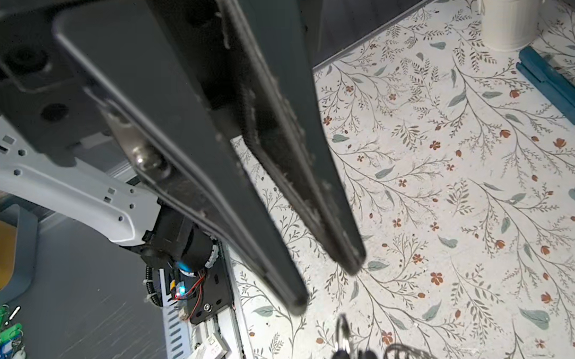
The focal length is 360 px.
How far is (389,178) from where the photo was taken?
1.802 feet

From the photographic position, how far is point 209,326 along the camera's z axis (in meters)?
0.575

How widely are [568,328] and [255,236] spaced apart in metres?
0.451

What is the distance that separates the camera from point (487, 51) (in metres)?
0.569

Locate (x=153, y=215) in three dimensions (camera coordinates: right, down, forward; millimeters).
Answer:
(-167, 43, 509)

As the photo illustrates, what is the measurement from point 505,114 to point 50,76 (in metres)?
0.572

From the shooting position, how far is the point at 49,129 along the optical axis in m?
0.124

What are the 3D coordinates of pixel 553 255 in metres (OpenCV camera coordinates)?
(0.333, 0.090, 0.394)

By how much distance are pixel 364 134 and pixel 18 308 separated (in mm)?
709

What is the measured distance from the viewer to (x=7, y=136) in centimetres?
40.4

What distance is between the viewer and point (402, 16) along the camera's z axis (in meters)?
0.708

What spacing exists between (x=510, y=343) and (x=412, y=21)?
0.572 metres

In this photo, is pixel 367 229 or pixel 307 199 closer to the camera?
pixel 307 199

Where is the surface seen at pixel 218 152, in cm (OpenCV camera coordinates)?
(-1.5, -0.6, 8.7)

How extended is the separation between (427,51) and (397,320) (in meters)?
0.457

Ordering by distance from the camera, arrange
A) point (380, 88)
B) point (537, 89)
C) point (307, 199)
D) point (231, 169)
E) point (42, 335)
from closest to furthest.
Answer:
point (231, 169)
point (307, 199)
point (537, 89)
point (380, 88)
point (42, 335)

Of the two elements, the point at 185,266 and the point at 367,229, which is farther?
the point at 185,266

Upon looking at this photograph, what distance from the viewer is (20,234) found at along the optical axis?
828mm

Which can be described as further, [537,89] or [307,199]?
[537,89]

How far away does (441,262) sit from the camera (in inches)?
17.93

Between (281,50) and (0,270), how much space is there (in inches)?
33.70

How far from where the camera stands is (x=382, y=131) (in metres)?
0.596

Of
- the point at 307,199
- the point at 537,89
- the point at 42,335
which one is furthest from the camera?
the point at 42,335
